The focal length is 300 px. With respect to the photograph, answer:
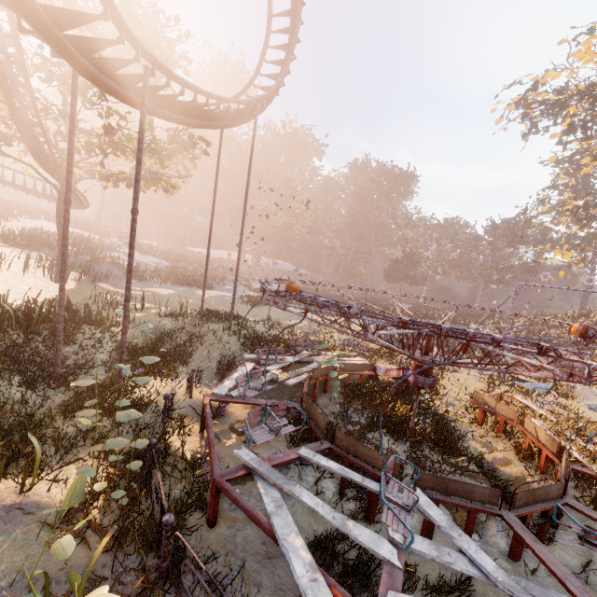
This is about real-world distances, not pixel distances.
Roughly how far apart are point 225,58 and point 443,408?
7045 cm

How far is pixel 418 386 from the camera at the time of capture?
336 inches

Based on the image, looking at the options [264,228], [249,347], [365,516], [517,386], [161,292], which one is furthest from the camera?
[264,228]

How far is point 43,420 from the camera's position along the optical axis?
7.48m

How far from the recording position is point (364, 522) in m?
6.25

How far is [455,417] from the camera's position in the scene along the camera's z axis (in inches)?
403

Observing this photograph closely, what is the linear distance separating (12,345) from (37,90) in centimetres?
2058

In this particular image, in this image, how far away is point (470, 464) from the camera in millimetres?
7980

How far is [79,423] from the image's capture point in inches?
284

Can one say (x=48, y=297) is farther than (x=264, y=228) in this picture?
No

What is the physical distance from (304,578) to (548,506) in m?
5.23

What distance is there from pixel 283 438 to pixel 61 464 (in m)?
4.94

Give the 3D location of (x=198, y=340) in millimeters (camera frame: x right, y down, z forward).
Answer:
(-4934, 2042, 14688)

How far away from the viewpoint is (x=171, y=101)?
1021 cm

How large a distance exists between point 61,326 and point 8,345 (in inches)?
85.1

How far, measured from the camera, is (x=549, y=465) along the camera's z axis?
8.52 meters

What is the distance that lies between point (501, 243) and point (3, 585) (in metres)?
66.9

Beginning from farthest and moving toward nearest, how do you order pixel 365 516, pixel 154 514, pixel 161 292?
pixel 161 292 > pixel 365 516 > pixel 154 514

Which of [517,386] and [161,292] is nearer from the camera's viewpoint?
[517,386]

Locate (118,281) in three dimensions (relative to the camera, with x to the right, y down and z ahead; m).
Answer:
(-15.29, -1.47, 25.42)

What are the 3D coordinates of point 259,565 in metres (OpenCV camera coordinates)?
(-0.62, 4.25, 4.75)

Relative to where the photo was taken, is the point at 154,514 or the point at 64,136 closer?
the point at 154,514

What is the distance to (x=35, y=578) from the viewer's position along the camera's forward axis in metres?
4.22
